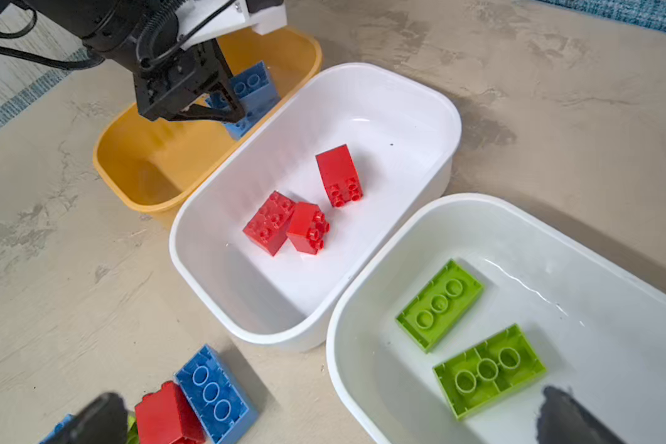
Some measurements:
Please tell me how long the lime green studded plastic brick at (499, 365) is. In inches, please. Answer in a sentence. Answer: The overall length of the lime green studded plastic brick at (499, 365) works out to 2.6 in.
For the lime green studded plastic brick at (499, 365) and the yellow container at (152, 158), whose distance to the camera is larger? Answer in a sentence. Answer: Of the lime green studded plastic brick at (499, 365) and the yellow container at (152, 158), the more distant from the viewpoint is the yellow container.
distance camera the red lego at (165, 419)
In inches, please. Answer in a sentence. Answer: The estimated depth of the red lego at (165, 419) from the camera is 11.9 in.
